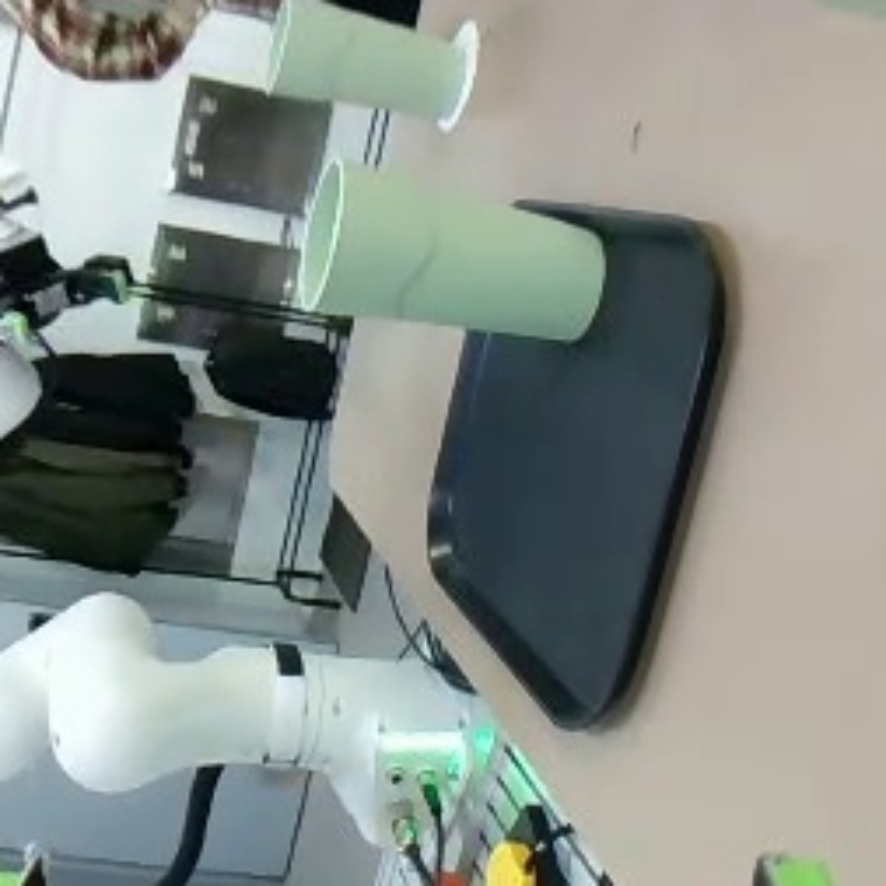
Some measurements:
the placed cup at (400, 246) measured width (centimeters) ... 7
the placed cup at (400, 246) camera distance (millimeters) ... 650
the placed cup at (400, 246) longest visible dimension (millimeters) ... 171
